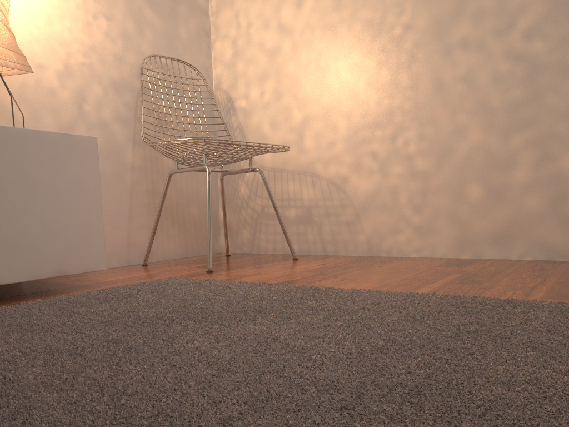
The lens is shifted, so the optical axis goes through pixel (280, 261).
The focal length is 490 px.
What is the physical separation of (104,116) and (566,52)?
1694 mm

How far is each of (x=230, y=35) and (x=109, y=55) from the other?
67 cm

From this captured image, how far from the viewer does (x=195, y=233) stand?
94.8 inches

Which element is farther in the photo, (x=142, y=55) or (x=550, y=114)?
(x=142, y=55)

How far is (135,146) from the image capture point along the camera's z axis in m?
2.10

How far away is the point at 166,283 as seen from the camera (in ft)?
4.39

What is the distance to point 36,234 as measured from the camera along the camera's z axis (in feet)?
4.21

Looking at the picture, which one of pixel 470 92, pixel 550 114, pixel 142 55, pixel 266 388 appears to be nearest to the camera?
pixel 266 388

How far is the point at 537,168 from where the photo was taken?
1714 millimetres

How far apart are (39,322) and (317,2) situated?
184 cm

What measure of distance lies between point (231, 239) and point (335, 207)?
0.62 metres

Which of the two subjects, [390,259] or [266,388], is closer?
[266,388]

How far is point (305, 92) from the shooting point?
7.20 ft

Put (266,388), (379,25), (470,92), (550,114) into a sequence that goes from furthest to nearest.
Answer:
1. (379,25)
2. (470,92)
3. (550,114)
4. (266,388)

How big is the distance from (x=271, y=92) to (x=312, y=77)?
0.22m

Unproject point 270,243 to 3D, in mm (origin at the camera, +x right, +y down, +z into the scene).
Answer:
(-49, -87, 2391)

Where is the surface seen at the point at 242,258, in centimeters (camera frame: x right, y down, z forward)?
(-17, -1, 222)

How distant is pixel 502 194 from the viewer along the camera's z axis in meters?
1.79

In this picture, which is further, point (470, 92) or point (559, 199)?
point (470, 92)

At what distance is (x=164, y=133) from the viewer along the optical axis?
81.3 inches

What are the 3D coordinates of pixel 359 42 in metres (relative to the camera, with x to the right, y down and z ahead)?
(0.32, -0.90, 2.03)

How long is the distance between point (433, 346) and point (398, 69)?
1.59 m

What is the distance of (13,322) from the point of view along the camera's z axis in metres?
0.89
